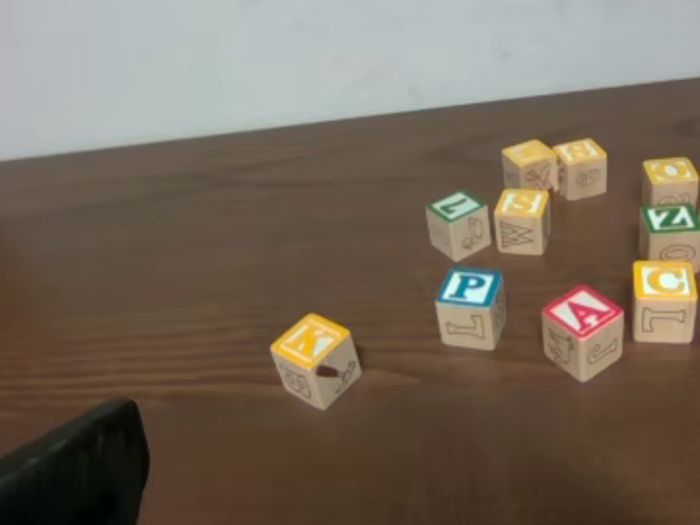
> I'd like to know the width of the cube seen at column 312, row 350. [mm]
Roughly 44 millimeters.
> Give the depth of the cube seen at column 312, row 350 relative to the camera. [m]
Roughly 0.308 meters.
